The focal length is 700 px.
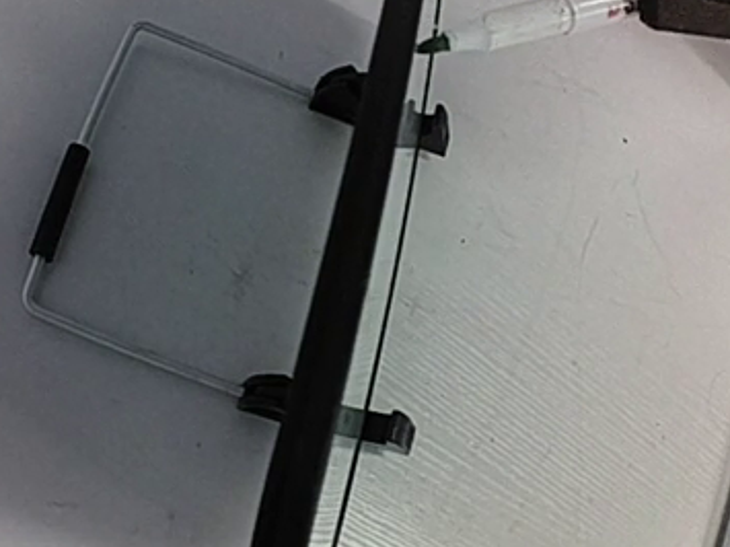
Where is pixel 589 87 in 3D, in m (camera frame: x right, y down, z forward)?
(0.157, -0.125, 0.456)

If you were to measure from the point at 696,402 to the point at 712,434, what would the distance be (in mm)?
25

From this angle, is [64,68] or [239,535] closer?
[239,535]

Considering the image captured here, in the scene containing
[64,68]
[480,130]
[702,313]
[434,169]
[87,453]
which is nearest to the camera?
[87,453]

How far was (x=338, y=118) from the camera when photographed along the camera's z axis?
1.160 feet

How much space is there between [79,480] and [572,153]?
0.336 metres

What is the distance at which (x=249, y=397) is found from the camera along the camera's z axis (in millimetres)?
285

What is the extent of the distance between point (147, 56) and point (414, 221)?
0.158 m

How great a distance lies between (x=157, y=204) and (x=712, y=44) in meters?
0.520

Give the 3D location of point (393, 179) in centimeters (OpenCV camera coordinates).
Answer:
(1.5, -4.8, 35.8)

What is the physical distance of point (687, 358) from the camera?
1.347 feet

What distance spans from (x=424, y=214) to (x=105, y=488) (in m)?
0.204

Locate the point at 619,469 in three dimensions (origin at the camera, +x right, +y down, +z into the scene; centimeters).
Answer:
(14.1, 10.8, 36.0)

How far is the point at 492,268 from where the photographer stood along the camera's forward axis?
366mm

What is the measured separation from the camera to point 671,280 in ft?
1.399

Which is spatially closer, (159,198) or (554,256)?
(159,198)

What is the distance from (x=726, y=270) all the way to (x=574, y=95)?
6.55 inches

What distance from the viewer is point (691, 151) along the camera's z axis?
486mm

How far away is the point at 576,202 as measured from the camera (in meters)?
0.411

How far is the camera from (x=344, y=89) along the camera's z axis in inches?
13.62

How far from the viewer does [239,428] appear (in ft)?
0.927

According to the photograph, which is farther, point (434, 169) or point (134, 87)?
point (434, 169)

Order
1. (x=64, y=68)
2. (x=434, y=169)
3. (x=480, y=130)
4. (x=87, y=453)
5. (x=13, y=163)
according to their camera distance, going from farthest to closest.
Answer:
(x=480, y=130)
(x=434, y=169)
(x=64, y=68)
(x=13, y=163)
(x=87, y=453)
